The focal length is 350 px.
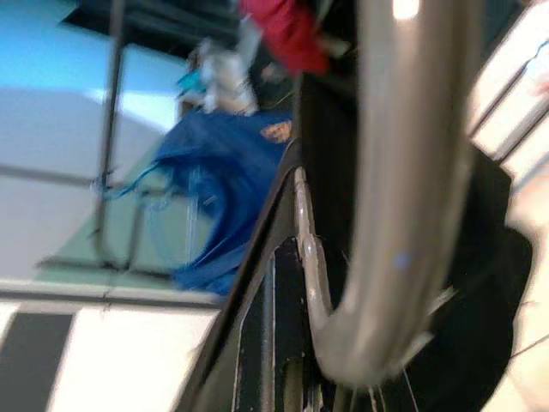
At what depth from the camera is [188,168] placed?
71.4cm

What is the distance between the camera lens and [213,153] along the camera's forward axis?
714 mm

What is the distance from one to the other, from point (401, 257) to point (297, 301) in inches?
1.03

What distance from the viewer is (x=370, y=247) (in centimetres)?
5.7

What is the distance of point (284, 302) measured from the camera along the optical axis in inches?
2.83

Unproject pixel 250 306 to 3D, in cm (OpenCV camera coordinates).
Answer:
(-0.5, 2.3, 7.6)

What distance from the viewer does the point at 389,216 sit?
5.4 centimetres

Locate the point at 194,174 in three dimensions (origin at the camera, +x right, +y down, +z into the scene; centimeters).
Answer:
(-16.1, -5.6, 71.5)

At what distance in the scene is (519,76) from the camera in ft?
2.878

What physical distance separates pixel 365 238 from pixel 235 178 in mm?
677

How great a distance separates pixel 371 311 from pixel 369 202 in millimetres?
18

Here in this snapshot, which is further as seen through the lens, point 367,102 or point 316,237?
point 316,237

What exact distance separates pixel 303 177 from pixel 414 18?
0.081 m

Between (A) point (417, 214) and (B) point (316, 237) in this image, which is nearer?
(A) point (417, 214)

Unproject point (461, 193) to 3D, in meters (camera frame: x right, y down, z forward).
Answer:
(0.030, -0.001, 0.056)

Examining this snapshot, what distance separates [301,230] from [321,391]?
0.043 metres

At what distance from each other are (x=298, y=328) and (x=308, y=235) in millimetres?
29

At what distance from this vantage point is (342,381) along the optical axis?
0.064 metres

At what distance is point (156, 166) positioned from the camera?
72.7cm

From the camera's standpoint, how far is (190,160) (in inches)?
27.86
